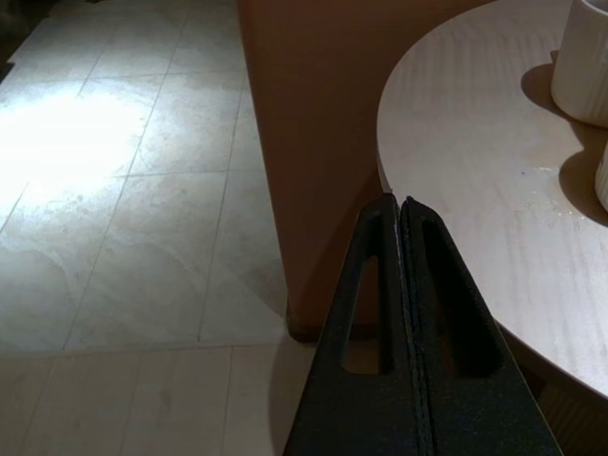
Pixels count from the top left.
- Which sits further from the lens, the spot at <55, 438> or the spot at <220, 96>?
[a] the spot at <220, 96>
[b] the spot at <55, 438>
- a
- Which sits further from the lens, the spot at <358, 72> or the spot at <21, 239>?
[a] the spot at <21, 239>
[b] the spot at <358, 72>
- a
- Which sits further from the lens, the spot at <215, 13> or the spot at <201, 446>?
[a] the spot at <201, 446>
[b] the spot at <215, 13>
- b
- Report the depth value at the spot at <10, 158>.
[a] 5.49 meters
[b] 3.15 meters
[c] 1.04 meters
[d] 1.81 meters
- d
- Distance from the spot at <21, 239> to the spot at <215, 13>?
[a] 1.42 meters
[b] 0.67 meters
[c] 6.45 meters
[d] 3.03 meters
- a
